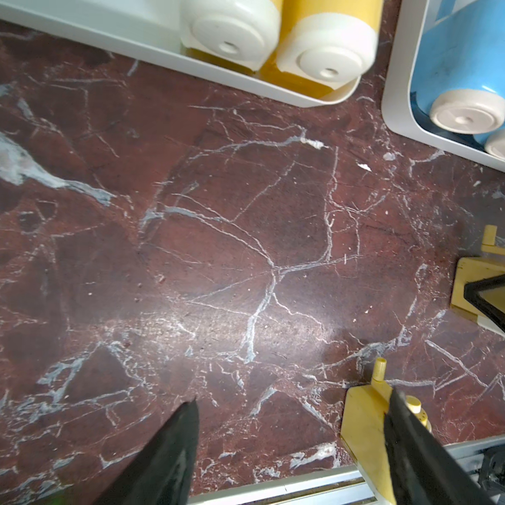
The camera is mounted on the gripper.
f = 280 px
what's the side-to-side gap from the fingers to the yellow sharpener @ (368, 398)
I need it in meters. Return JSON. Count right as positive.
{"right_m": 0.075}

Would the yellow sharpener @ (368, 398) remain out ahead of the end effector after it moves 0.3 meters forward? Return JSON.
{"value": false}

